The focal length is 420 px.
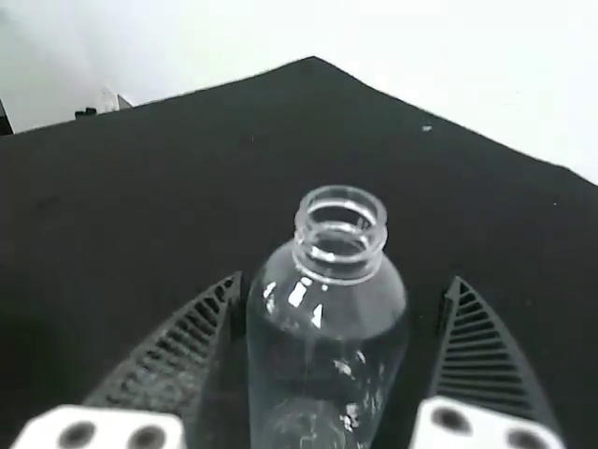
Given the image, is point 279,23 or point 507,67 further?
point 279,23

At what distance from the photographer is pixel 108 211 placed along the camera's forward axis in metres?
0.283

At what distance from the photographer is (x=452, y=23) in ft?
1.249

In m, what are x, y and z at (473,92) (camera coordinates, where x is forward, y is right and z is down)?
(0.391, 0.165, -0.116)

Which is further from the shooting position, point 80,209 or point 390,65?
point 390,65

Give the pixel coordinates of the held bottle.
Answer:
[327, 319]

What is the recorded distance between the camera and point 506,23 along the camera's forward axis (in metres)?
0.347

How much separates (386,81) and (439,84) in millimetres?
65

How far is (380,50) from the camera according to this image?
0.450 meters

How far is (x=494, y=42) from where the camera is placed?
36.1 centimetres

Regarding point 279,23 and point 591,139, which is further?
point 279,23

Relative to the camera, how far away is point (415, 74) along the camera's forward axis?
430mm

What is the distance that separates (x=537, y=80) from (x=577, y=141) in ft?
0.192

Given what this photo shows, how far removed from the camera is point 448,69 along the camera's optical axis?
40.2 centimetres

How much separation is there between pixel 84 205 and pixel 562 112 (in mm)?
369

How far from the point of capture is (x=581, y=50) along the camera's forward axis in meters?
0.315

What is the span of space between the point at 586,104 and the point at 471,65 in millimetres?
100

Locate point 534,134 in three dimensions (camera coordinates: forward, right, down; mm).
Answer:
(364, 206, -72)
